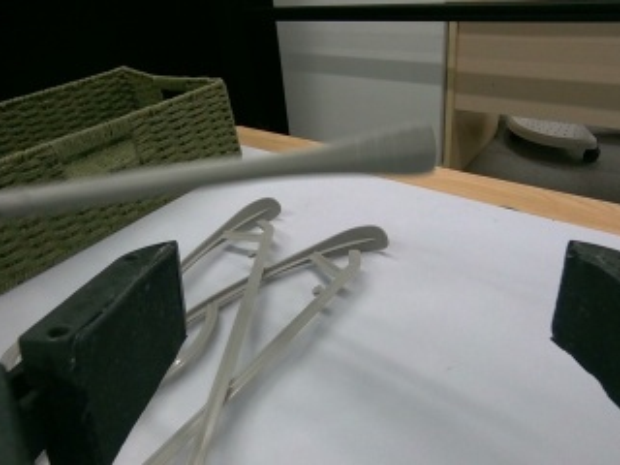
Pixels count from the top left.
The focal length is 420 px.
Input: i need the depth for the spot at (x=247, y=299)
Report lengths in cm. Digits only.
Output: 34.5
Input: Is the separation between the spot at (x=24, y=86) and the camera under 50 cm? (Y/N)
Output: N.
Input: Is the camera closer to the spot at (x=217, y=301) than to the spot at (x=340, y=78)? (Y/N)
Output: Y.
Input: What's the straight distance from the spot at (x=483, y=427) over to the spot at (x=217, y=301), in cm? Digits only.
Output: 22.7
Input: Distance from camera to the spot at (x=256, y=305): does it exceed 30 cm? (Y/N)
Output: Y.
Input: Tell me how far into the scene the spot at (x=70, y=268) sits, measured from the camera. Report lengths in cm. Digits only.
Output: 45.9
Input: Give me the range from the camera to the spot at (x=483, y=427). Report lengths in cm. Digits only.
Output: 25.1
Input: What is the direct line distance between the spot at (x=256, y=305) and the spot at (x=70, y=268), in cm? Digits only.
Output: 22.7
